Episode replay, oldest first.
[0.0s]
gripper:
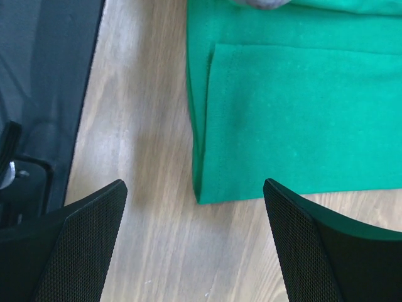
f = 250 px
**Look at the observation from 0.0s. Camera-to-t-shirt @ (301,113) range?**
about 18.6 cm

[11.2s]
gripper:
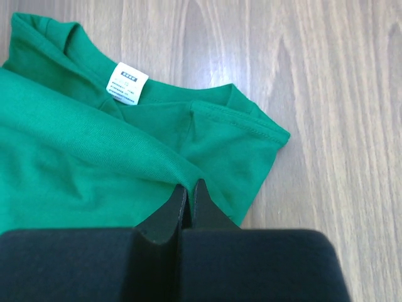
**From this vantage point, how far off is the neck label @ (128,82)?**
about 20.4 cm

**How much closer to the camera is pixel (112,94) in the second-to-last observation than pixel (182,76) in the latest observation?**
4.0 cm

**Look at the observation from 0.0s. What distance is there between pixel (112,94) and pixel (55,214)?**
about 10.3 cm

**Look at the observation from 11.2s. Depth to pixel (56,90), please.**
about 21.4 cm

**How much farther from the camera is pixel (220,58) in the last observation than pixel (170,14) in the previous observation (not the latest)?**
4.2 cm

